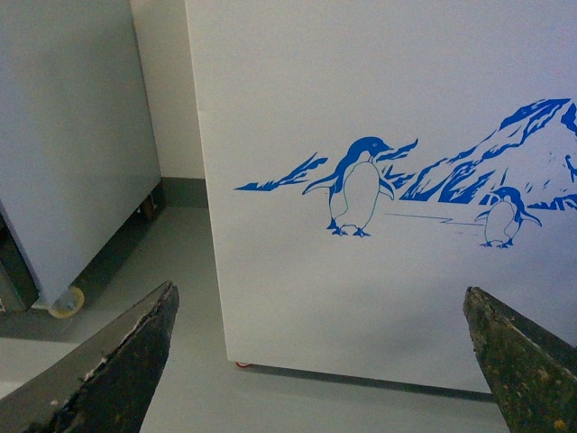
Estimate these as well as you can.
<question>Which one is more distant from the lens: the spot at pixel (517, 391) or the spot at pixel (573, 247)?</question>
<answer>The spot at pixel (573, 247)</answer>
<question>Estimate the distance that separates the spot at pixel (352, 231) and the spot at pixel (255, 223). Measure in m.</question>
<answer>0.118 m</answer>
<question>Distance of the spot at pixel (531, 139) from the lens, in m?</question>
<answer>0.347 m</answer>
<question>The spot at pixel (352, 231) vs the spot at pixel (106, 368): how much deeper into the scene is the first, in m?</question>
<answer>0.358 m</answer>
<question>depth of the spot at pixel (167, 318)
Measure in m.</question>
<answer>0.092 m</answer>
